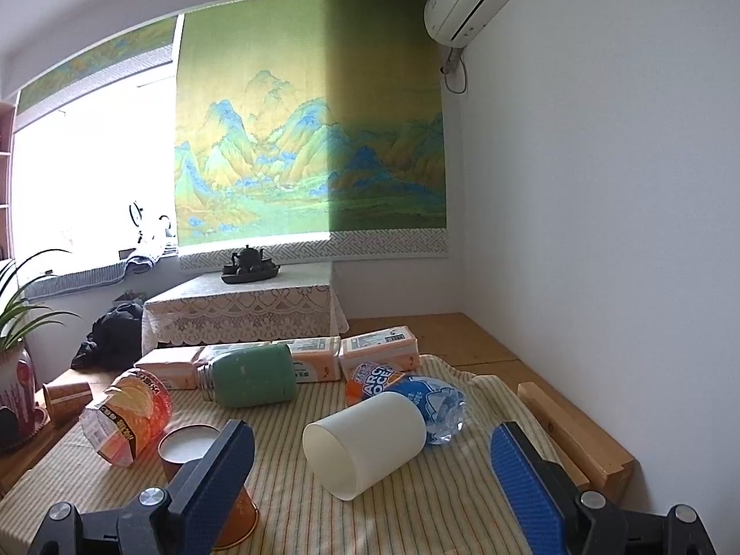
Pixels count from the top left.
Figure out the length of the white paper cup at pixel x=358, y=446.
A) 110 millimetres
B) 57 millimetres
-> A) 110 millimetres
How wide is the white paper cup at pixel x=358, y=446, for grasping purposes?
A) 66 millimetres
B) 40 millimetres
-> A) 66 millimetres
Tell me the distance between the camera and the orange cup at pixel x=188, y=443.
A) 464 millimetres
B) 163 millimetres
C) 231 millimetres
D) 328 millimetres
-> C) 231 millimetres
